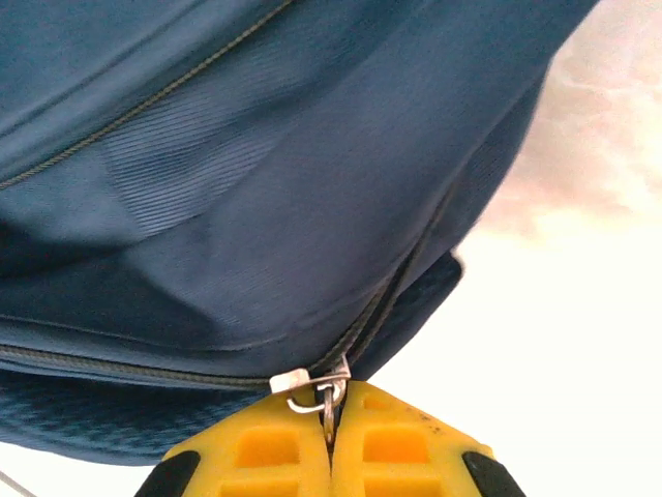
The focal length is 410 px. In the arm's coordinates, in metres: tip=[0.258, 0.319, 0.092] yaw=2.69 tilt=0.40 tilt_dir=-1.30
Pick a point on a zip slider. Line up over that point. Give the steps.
Zip slider: at (332, 383)
Where the gripper would land: (384, 307)
Error right in the image ≈ 0.002 m
Error up in the image ≈ 0.010 m, after correcting for the viewing angle (in raw pixels, the point is below the landing spot)
Image right, in the arm's axes = (cos(yaw), sin(yaw)) = (cos(2.69), sin(2.69)) = (-0.900, 0.436)
Image up, in the arm's axes = (-sin(yaw), cos(yaw)) = (-0.436, -0.900)
Move = error right · image right + error up · image up = 0.002 · (-0.900, 0.436) + 0.010 · (-0.436, -0.900) = (-0.006, -0.008) m
Goal = tip + move = (0.258, 0.319) + (-0.006, -0.008) = (0.252, 0.311) m
Length of the move = √((-0.006)² + (-0.008)²) = 0.010 m
Lined up already (within 0.02 m)? 0.010 < 0.02, so yes
